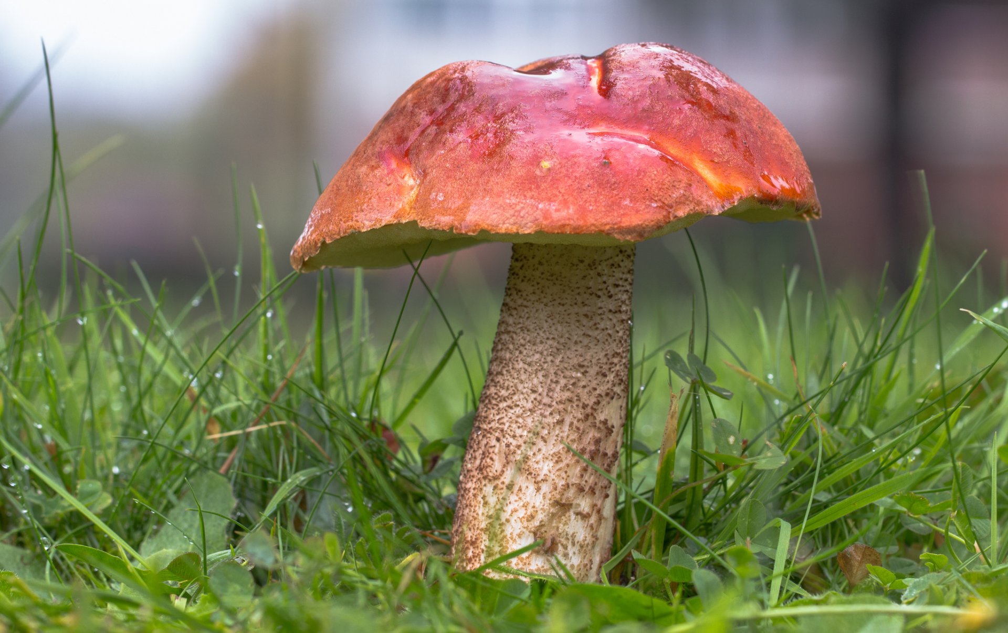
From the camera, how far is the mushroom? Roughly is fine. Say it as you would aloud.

Two hundred eighty-nine millimetres.

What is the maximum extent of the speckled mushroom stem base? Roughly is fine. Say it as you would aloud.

Ninety-three millimetres.

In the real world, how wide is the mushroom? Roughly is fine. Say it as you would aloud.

One hundred forty-one millimetres.

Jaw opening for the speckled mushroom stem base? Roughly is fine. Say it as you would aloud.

Forty-one millimetres.

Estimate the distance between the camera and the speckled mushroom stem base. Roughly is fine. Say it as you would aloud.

Two hundred ninety-one millimetres.

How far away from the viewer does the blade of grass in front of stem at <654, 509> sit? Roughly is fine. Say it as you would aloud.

Two hundred sixty-eight millimetres.

